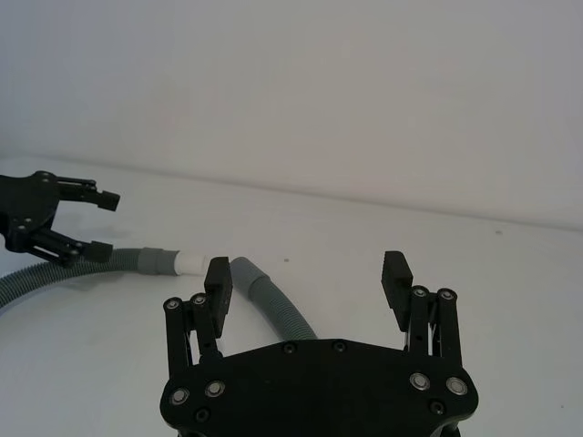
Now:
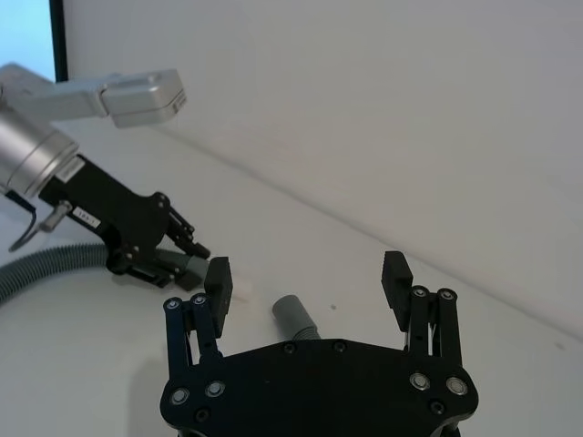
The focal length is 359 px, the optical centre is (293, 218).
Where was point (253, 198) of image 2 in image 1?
[188, 193]
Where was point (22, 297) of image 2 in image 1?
out of view
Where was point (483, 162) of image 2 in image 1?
[370, 94]
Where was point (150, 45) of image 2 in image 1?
[47, 82]
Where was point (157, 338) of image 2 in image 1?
[121, 328]
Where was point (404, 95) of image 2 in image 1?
[286, 56]
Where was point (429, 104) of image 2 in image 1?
[308, 57]
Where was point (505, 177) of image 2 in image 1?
[391, 100]
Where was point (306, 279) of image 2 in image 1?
[252, 244]
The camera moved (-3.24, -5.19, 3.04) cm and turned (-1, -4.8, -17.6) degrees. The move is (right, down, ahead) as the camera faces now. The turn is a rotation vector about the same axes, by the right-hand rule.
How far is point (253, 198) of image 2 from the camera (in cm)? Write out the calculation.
In image 1: (188, 193)
Lens distortion: small
With the camera's turn undone = (188, 193) rotated by (1, 4.8, 17.6) degrees = (232, 162)
Shift in y = 162 − 198 = -36 px
Pixels from centre = 162 − 218 = -56 px
Depth = (focal length × move down − pixels from centre × move ahead) / shift = (359 × (-5.19) − (-56) × 3.04) / (-36) = (-1863.21 − (-170.24)) / (-36) = -1692.97 / (-36) = 47.0 cm
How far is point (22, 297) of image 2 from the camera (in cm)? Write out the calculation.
In image 1: out of view, so can't triangulate
Depth by eye ≈ 28.5 cm
